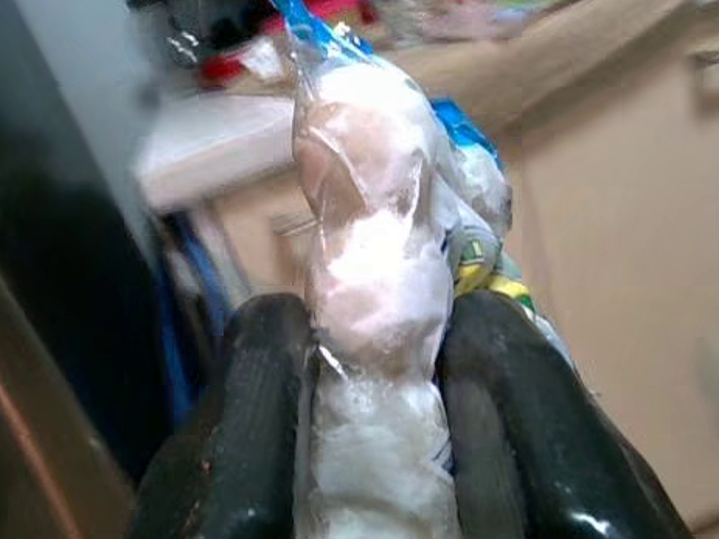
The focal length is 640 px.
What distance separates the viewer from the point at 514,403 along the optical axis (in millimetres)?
71

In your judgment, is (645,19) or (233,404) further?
(645,19)

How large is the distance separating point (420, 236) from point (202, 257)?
465 millimetres

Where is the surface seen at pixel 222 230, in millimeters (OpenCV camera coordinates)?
(-119, -33, 544)

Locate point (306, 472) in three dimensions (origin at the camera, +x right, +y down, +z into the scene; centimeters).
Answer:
(-0.7, 2.6, 8.0)

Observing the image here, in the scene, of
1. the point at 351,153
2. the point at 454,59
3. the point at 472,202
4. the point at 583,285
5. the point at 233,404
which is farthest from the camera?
the point at 583,285

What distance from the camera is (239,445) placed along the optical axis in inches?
2.49

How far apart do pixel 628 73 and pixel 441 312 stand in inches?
23.02

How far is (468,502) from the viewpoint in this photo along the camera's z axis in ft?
0.270

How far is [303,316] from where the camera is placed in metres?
0.089

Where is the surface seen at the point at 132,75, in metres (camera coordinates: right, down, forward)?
(-0.339, -0.290, 0.924)

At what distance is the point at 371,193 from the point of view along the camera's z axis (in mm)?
90

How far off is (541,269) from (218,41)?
0.540 m

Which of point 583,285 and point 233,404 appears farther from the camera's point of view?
point 583,285

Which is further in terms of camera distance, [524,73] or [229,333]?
[524,73]

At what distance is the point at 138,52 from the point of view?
0.914 m

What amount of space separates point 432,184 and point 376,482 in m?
0.044

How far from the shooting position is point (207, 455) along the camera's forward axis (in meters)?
0.062

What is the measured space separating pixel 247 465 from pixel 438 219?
5.0cm

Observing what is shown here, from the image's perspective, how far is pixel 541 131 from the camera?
59.0 centimetres

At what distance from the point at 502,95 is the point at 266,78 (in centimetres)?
24.3

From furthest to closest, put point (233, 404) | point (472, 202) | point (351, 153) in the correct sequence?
point (472, 202) → point (351, 153) → point (233, 404)

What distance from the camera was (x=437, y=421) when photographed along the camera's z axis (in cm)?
8.8
